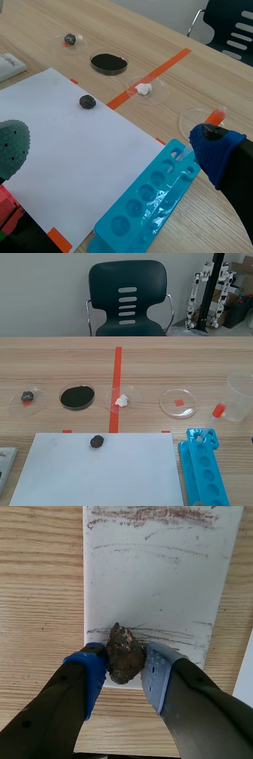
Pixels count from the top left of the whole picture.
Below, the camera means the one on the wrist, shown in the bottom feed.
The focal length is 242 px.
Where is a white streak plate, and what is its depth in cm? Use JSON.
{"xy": [161, 581], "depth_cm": 9.9}
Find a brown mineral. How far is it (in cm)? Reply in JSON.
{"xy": [123, 653], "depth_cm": 12.6}
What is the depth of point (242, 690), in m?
0.14
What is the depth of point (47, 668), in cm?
13.7
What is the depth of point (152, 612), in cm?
10.6
